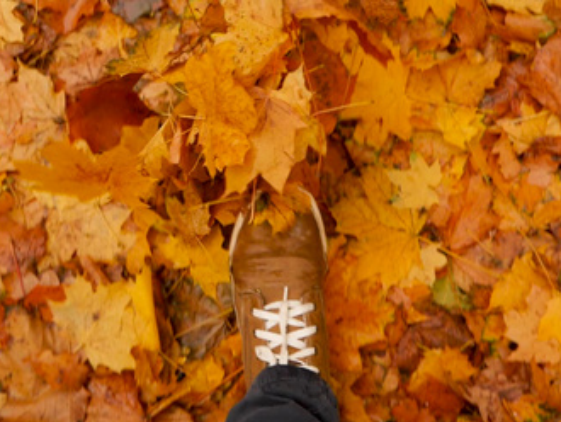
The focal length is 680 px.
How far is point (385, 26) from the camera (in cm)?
75.9
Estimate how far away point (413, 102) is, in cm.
75.7
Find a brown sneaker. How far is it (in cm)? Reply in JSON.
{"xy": [281, 293], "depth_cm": 75.5}
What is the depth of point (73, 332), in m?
0.738
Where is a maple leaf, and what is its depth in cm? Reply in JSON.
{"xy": [89, 172], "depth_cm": 69.0}
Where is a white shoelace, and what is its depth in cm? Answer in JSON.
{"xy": [283, 334], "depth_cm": 73.8}
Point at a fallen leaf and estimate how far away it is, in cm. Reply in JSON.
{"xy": [220, 108], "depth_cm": 61.0}
